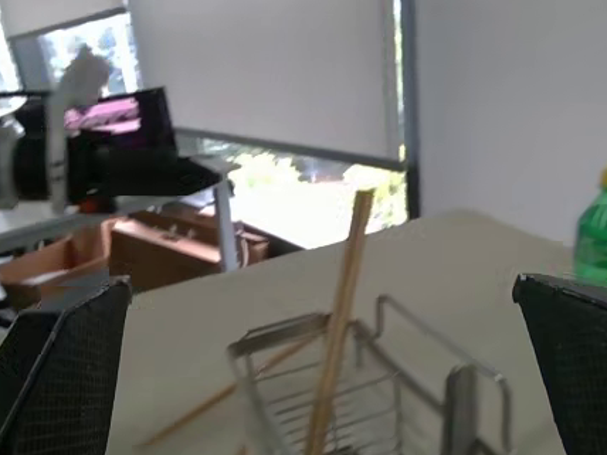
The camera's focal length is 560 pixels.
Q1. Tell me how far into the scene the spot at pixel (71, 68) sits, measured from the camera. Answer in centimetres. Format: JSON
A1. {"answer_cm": 37.9}

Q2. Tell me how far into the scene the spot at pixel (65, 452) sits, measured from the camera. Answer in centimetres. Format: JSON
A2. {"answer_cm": 6.6}

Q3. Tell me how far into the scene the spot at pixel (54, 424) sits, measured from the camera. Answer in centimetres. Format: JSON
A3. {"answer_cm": 6.3}

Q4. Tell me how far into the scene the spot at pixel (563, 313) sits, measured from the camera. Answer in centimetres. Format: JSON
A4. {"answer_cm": 9.2}

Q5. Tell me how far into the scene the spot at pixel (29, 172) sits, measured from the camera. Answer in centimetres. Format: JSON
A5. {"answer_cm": 37.0}

